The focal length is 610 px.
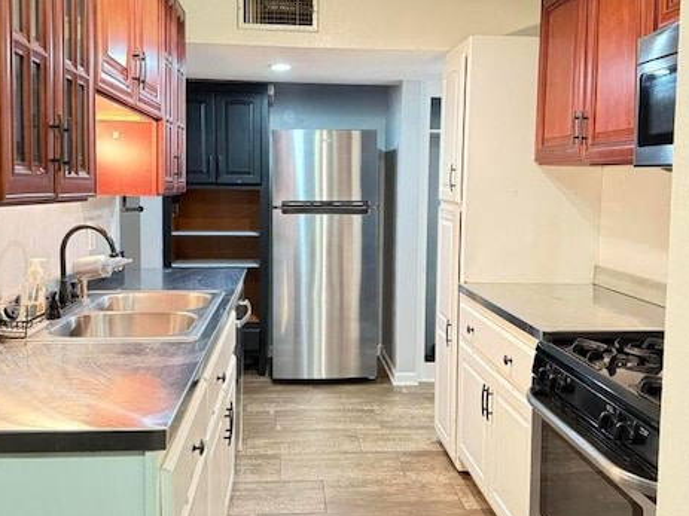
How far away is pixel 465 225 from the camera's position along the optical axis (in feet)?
9.49

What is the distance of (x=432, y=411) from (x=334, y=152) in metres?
1.80

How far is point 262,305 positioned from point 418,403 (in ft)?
4.38

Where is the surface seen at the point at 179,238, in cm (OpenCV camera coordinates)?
(-127, -15, 468)

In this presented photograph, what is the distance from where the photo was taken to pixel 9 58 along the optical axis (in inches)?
43.6

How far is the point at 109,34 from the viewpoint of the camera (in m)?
1.76

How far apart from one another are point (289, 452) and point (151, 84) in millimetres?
1959

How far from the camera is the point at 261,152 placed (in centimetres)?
435

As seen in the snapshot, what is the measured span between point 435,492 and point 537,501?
2.79 ft

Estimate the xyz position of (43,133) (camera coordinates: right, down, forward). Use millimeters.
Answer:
(-647, -270, 1294)

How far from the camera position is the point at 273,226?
13.8ft

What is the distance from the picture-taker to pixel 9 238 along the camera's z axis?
74.2 inches

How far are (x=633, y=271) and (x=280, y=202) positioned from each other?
7.52ft

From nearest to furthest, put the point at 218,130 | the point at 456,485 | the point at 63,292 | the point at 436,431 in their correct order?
the point at 63,292 → the point at 456,485 → the point at 436,431 → the point at 218,130

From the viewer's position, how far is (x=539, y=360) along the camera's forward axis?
6.59 feet

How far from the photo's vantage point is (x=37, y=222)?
83.1 inches

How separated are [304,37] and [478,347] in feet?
5.64

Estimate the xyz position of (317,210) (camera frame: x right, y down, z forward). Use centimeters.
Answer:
(-19, -33, 419)

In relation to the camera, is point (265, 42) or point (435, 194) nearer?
point (265, 42)

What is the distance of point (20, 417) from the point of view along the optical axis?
115 cm

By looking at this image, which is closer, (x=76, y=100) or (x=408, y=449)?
(x=76, y=100)

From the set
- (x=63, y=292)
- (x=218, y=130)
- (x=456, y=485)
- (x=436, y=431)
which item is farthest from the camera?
(x=218, y=130)

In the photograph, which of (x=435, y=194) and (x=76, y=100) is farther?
(x=435, y=194)
